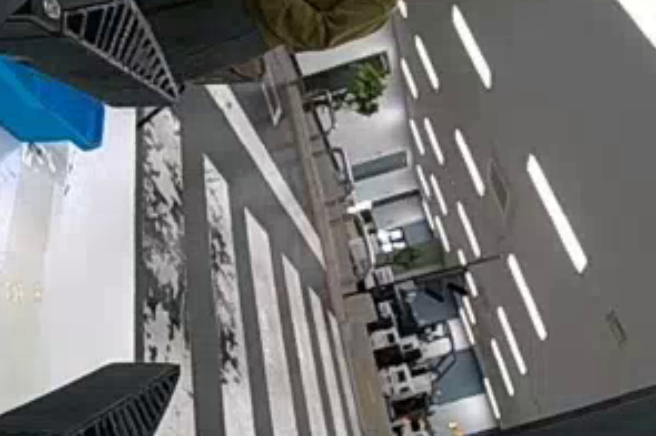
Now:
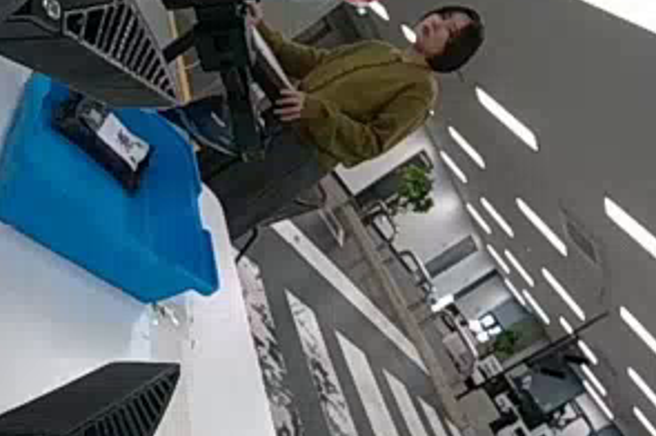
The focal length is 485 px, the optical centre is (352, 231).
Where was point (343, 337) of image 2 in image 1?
[251, 215]
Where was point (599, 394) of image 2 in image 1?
[469, 322]
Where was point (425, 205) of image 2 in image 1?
[370, 109]
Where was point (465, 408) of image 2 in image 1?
[349, 306]
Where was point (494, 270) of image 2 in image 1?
[417, 190]
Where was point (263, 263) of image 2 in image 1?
[185, 121]
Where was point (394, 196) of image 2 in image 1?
[342, 91]
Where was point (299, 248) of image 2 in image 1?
[229, 115]
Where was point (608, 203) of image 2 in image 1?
[531, 160]
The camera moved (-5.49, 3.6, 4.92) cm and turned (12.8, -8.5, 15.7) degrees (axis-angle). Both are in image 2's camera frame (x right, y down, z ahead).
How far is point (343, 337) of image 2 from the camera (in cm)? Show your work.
Same point in image 1: (251, 215)
Lens distortion: small
Corrected for the turn = (251, 215) rotated by (-12.8, 8.5, -15.7) degrees = (337, 341)
Parallax in x = 337 - 343 = -6 px, too small to triangulate
Depth ≈ 405.6 cm
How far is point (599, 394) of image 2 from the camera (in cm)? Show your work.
Same point in image 1: (469, 322)
Lens distortion: small
Corrected for the turn = (469, 322) rotated by (-12.8, 8.5, -15.7) degrees = (598, 397)
Parallax in y = 397 - 394 = 3 px, too small to triangulate
Depth ≈ 746.7 cm
